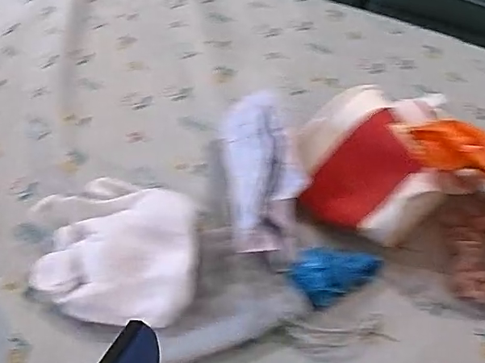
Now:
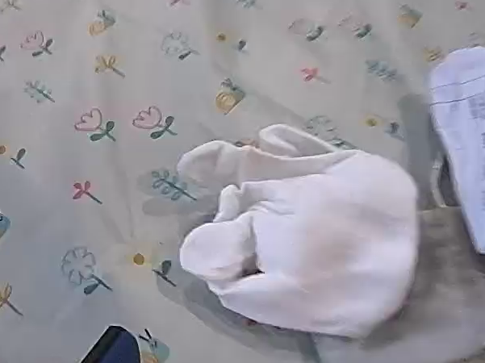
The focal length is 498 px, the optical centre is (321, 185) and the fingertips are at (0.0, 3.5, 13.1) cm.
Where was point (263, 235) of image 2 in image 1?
[85, 257]
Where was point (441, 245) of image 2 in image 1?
[231, 253]
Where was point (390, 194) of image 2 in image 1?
[171, 216]
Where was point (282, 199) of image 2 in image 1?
[97, 230]
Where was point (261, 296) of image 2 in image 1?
[82, 301]
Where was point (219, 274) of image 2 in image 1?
[58, 289]
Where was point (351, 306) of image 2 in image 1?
[149, 303]
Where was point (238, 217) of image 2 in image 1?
[69, 247]
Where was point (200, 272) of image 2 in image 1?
[45, 288]
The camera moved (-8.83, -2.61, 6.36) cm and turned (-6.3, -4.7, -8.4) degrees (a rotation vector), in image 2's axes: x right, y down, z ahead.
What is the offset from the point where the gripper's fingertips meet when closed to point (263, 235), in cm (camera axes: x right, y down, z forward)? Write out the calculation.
In image 1: (85, 257)
Lens distortion: too large to triangulate
Depth ≈ 19.6 cm
Right of the camera = (x - centre x) · depth / focal length = (263 - 321) · 19.6 / 498 = -2.3 cm
Down from the camera = (y - centre y) · depth / focal length = (235 - 185) · 19.6 / 498 = 2.0 cm
Offset = (right, down, depth) - fingertips = (-2.3, 2.0, 19.6) - (0.0, 3.5, 13.1) = (-2.3, -1.5, 6.5) cm
If I closed now, would that point be between the fingertips? no
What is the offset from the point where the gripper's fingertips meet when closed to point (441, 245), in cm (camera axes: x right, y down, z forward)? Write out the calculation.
In image 1: (231, 253)
Lens distortion: small
Corrected for the turn = (231, 253) rotated by (6.3, 4.7, 8.4) degrees = (268, 187)
Parallax in x = 268 - 441 = -173 px
Pixels from centre = 268 - 321 = -53 px
Depth = (focal length · move right - pixels from centre · move ahead) / parallax = (498 · (-8.83) - (-53) · 6.36) / (-173) = (-4397.34 - (-337.08)) / (-173) = -4060.26 / (-173) = 23.5 cm
Right of the camera ≈ 5.9 cm
Down from the camera ≈ 2.9 cm
Offset = (right, down, depth) - fingertips = (5.9, 2.9, 23.5) - (0.0, 3.5, 13.1) = (5.9, -0.6, 10.4) cm
If I closed now, would that point be between the fingertips? no
